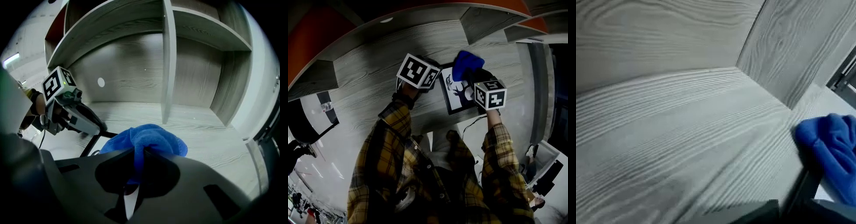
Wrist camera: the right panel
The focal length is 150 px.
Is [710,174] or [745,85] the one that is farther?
[745,85]

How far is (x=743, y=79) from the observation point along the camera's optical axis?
259 millimetres

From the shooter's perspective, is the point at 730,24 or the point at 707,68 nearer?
the point at 730,24

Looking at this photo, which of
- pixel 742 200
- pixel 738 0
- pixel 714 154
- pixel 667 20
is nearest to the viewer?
pixel 742 200

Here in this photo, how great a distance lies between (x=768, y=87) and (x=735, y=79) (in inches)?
2.15

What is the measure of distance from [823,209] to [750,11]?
259mm

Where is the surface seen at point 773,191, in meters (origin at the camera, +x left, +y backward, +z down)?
(-0.042, -0.112, 0.066)

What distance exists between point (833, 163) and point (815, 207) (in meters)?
0.069

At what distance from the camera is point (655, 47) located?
0.591 ft

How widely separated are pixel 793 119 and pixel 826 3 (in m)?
0.171

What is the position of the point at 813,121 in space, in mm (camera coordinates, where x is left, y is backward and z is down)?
(-115, -161, 10)

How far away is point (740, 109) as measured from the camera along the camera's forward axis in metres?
0.194

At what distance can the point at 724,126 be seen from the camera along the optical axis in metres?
0.163

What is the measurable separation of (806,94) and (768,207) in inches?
11.80

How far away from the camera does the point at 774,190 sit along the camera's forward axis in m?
0.113

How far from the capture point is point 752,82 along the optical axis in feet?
0.849

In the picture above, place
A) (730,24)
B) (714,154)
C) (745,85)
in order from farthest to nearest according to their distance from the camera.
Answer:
1. (745,85)
2. (730,24)
3. (714,154)

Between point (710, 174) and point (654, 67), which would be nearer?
point (710, 174)

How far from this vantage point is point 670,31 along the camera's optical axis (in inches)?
6.99

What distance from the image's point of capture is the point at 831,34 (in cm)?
15.1

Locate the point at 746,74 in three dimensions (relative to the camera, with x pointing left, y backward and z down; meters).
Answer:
(-0.050, -0.271, -0.066)

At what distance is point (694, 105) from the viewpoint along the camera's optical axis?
0.179 m

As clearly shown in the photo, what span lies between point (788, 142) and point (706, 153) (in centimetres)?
9.6
